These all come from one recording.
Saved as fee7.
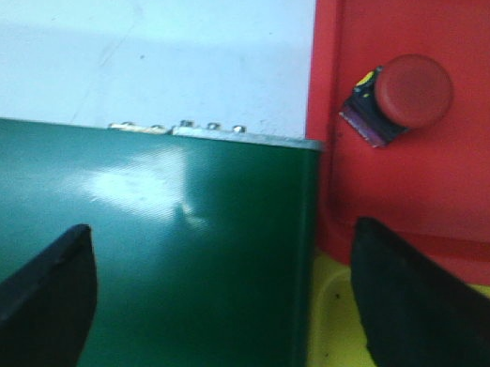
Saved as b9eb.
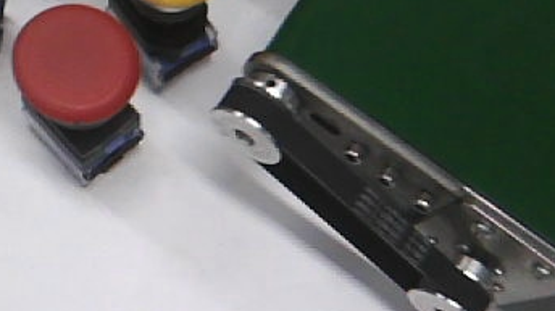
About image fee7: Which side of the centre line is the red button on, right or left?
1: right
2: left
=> 1
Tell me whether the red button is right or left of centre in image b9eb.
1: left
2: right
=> 1
